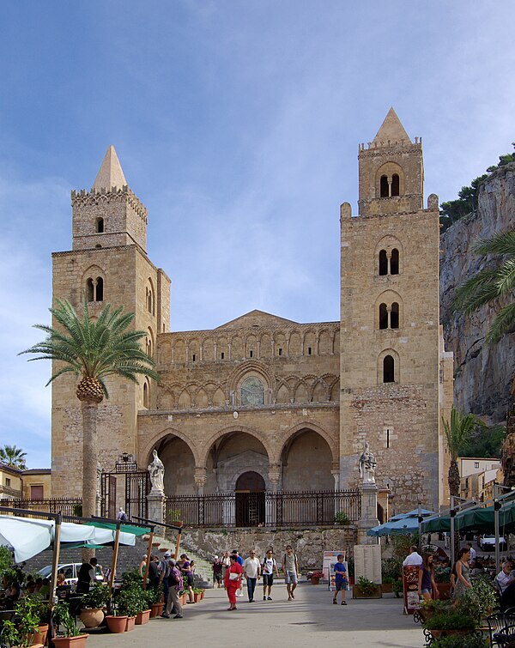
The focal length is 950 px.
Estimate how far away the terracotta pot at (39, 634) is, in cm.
1280.9
